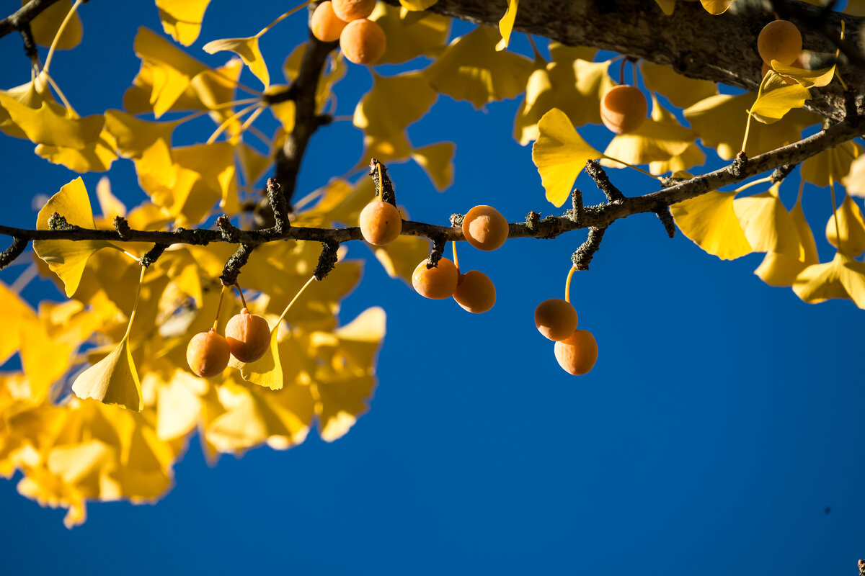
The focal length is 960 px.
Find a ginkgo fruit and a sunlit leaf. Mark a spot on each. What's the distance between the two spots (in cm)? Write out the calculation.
Ginkgo fruit: at (247, 336), depth ≈ 47.1 cm
Sunlit leaf: at (68, 250), depth ≈ 46.9 cm
Difference in the image plane ≈ 9.7 cm
Depth difference = 47.1 - 46.9 = 0.2 cm
Total distance = √(difference in the image plane² + depth difference²) = √(9.7² + 0.2²) = 9.7 cm
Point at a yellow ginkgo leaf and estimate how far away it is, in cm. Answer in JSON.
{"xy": [115, 373], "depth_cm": 50.3}
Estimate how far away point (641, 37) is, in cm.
59.1
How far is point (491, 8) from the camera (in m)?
0.612
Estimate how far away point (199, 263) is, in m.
0.681
